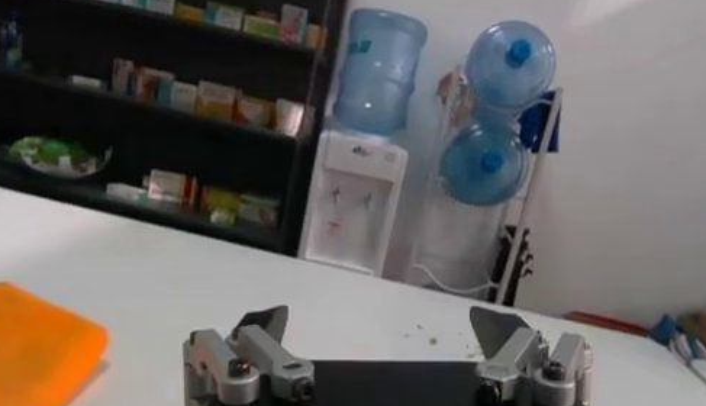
pixel x=129, y=177 depth (from camera): 2.0m.
measured distance pixel x=144, y=357 to pixel x=506, y=54: 1.3m.
camera depth of pixel x=152, y=23: 1.8m.
which nearer pixel x=421, y=106 or pixel x=525, y=216: Pixel x=525, y=216.
closest to lens, pixel x=506, y=54 or pixel x=599, y=96: Pixel x=506, y=54.
